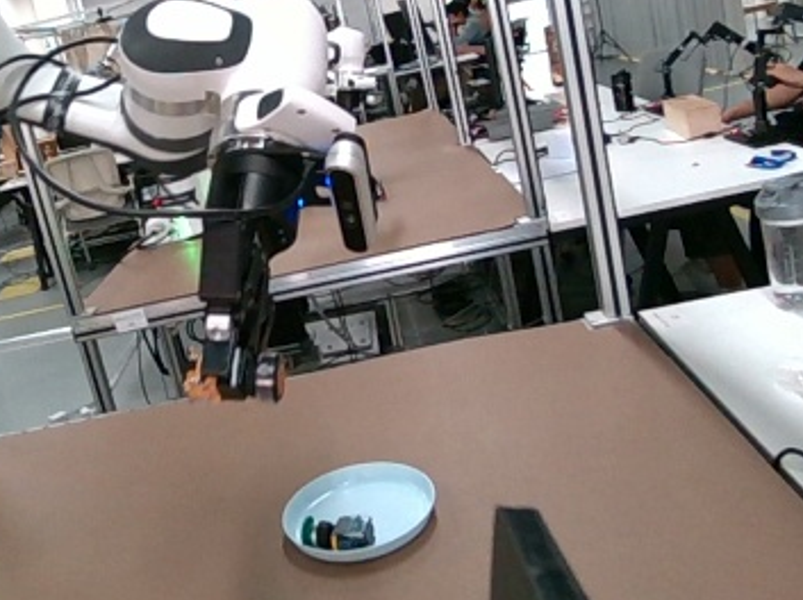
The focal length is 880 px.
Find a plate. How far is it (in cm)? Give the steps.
Position in the image: (387, 494)
Endpoints: (283, 528), (434, 497)
Size in the image = sqrt((434 - 283)^2 + (528 - 497)^2) = 154 px
Physical size: about 18.2 cm
Distance from the camera = focal length * physical size / size in the image = 880 * 18.2 / 154 = 104.0 cm
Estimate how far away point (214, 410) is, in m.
1.439
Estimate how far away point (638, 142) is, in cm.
277.4
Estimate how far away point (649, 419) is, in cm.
111.4
